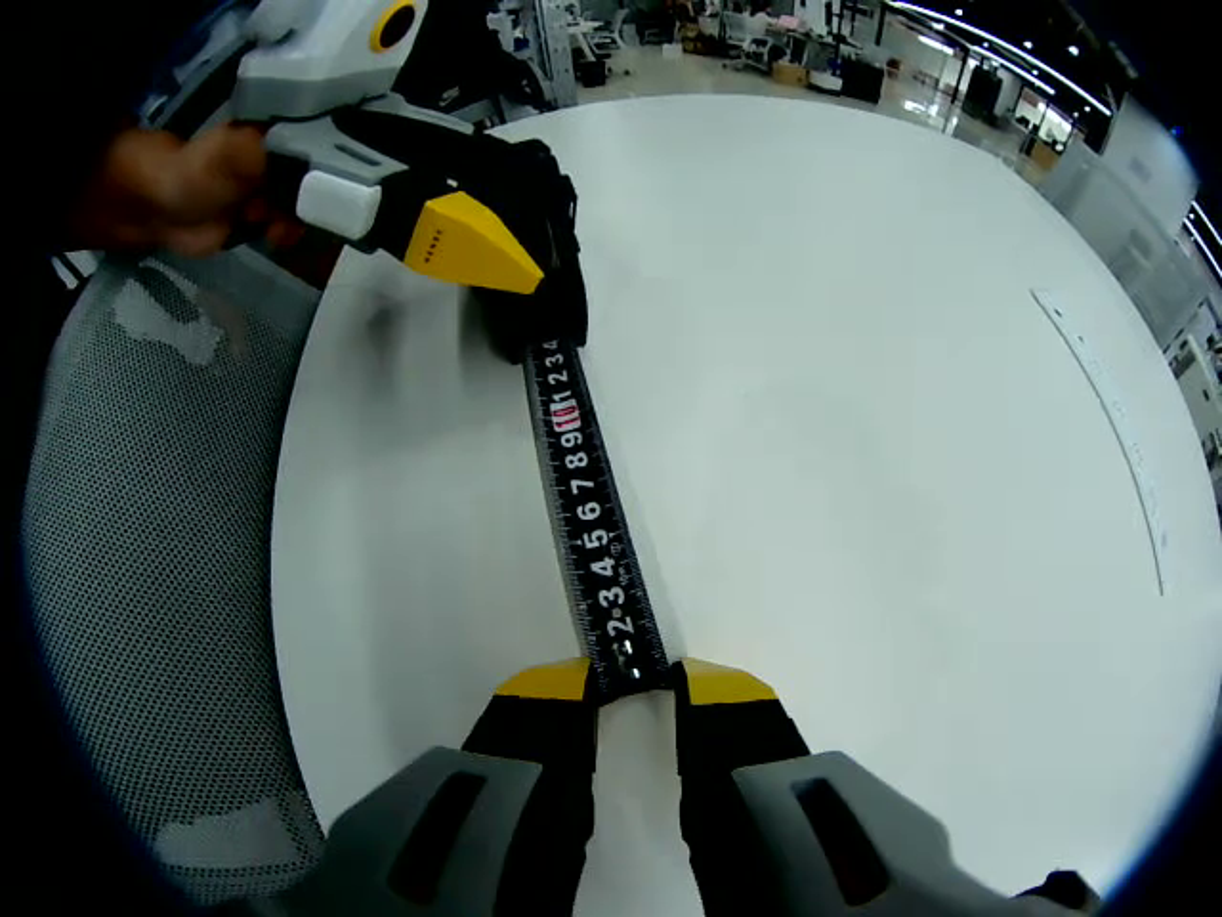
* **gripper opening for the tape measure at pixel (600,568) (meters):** 0.024
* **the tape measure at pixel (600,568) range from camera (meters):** 0.127
